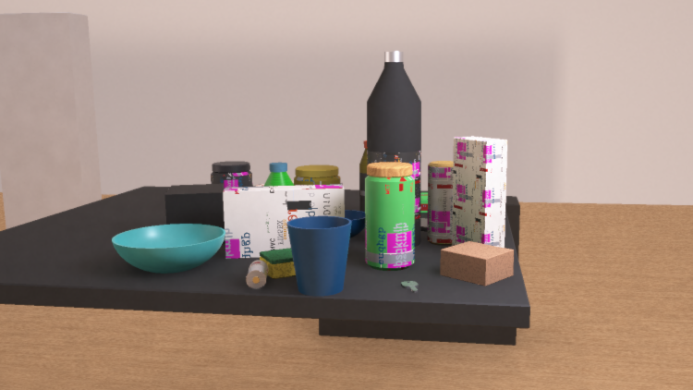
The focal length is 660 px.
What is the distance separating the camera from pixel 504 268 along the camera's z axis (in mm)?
884

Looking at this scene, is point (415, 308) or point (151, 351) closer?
point (415, 308)

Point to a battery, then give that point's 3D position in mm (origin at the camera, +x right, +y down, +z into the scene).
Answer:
(257, 274), at (-115, 103, 858)

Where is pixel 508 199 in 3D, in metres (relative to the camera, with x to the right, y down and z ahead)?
(0.622, 0.016, 2.518)

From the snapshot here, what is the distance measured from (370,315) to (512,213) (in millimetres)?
1693

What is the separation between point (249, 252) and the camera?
1.018m

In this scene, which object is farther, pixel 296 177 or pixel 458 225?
pixel 296 177

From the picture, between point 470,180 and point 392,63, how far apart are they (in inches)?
9.04

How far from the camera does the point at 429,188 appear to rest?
3.528 feet

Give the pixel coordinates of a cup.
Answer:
(320, 253)

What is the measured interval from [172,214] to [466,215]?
0.474 meters

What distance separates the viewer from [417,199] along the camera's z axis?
1063 millimetres

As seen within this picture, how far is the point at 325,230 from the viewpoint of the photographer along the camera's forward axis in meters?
0.805

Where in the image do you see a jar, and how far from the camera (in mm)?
(390, 215), 916 mm

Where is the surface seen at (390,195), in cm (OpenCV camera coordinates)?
(6.1, 0.1, 91.1)

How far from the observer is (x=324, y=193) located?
3.325 feet

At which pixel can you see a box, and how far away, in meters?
(477,262), 0.861 meters

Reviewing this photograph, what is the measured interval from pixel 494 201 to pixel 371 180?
0.181 metres

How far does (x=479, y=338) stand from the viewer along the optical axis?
251.0 centimetres

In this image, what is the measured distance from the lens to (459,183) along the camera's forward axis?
3.240 ft

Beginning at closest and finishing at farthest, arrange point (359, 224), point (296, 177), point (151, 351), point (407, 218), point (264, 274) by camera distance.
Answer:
point (264, 274), point (407, 218), point (359, 224), point (296, 177), point (151, 351)
